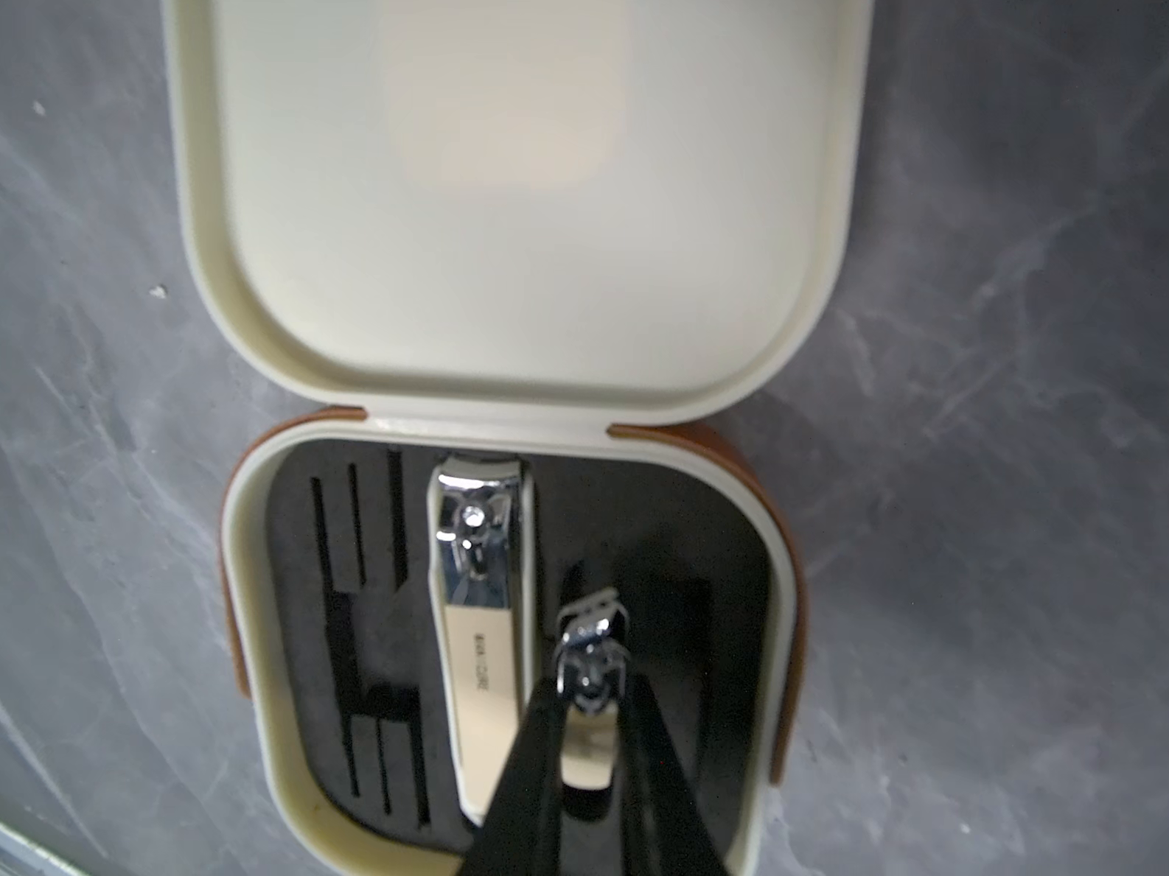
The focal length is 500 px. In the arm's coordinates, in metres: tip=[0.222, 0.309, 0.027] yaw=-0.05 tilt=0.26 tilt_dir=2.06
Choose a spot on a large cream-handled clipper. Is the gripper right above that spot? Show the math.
Large cream-handled clipper: at (478, 605)
Where the gripper would land: (568, 709)
Gap right in the picture ≈ -0.017 m
Gap up in the picture ≈ 0.019 m
Picture right, in the arm's axes = (cos(yaw), sin(yaw)) = (cos(-0.05), sin(-0.05)) = (0.999, -0.050)
Picture up, in the arm's axes = (-sin(yaw), cos(yaw)) = (0.050, 0.999)
Move = gap right · picture right + gap up · picture up = -0.017 · (0.999, -0.050) + 0.019 · (0.050, 0.999) = (-0.016, 0.020) m
Goal = tip + move = (0.222, 0.309) + (-0.016, 0.020) = (0.206, 0.329) m
Length of the move = √((-0.016)² + 0.020²) = 0.026 m
Lined up (within 0.02 m)? 0.026 ≥ 0.02, so no
